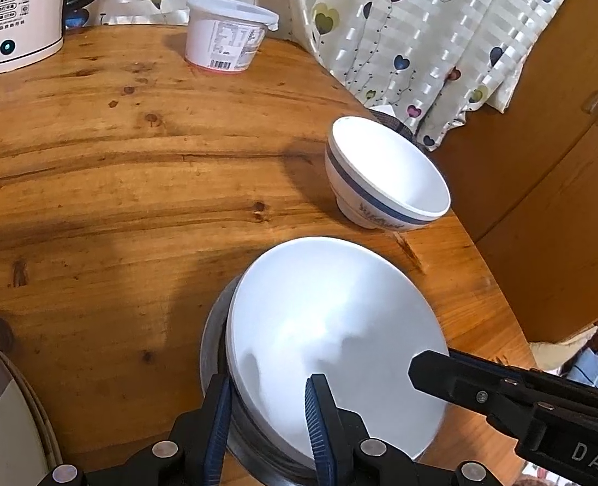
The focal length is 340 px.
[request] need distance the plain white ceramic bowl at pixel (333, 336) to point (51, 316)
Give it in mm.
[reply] I'd say 155 millimeters.
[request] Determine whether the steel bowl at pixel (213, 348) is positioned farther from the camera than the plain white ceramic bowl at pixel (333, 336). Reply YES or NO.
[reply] NO
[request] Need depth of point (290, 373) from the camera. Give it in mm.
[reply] Roughly 146 millimeters from the viewpoint.
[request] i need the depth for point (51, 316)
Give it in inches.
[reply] About 5.6 inches from the camera.
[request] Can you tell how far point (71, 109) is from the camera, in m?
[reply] 0.249 meters or so.
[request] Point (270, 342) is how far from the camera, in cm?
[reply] Point (270, 342) sits about 14.4 centimeters away.
